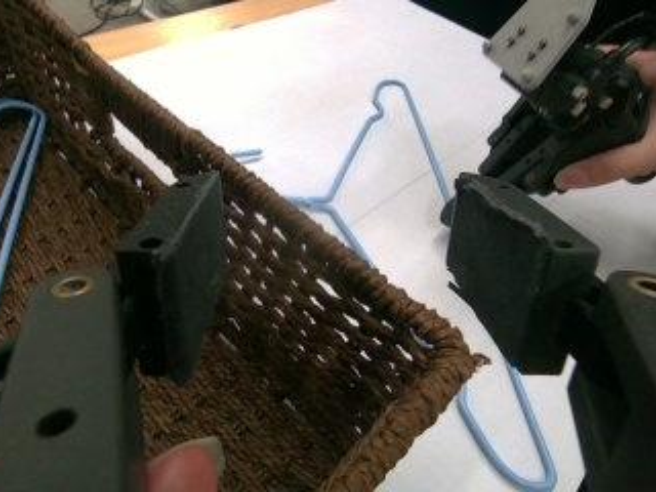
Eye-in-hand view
Give the 3D distance separating point (607,296) and point (132,144). Tell me briefly.
Answer:
Around 35.5 centimetres, point to point.
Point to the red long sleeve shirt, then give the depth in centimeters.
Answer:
No red long sleeve shirt in view, so I can't say.
Locate a wicker basket and estimate the distance from the camera (centimeters).
Answer:
(365,298), 15.8 centimetres
depth of point (234,462)
Tell me briefly.
Answer:
Point (234,462) sits about 20.9 centimetres away.
